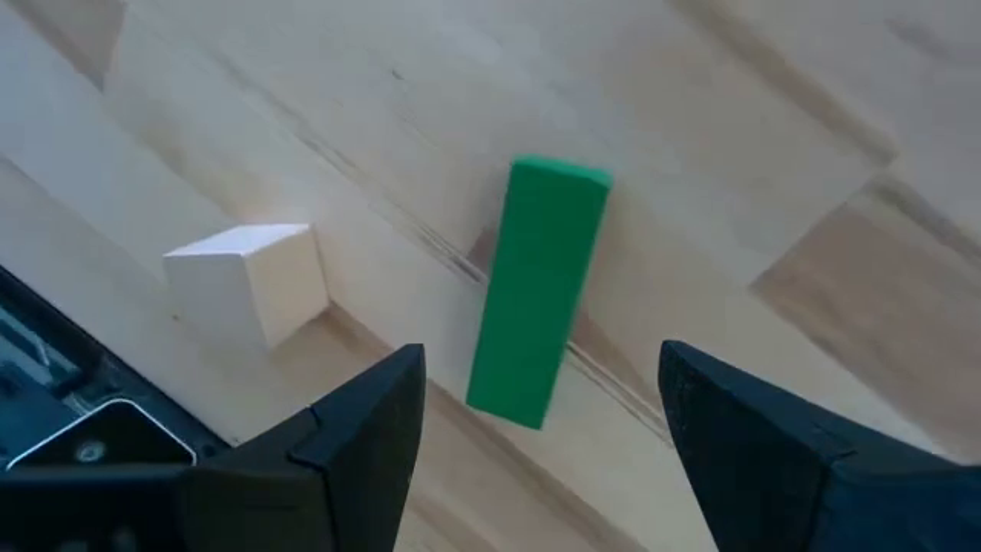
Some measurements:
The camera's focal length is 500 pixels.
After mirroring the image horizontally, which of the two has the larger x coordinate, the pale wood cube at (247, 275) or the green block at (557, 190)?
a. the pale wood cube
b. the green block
a

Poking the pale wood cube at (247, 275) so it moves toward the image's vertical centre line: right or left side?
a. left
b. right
a

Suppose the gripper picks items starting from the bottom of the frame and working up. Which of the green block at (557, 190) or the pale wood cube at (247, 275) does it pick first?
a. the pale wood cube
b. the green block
a

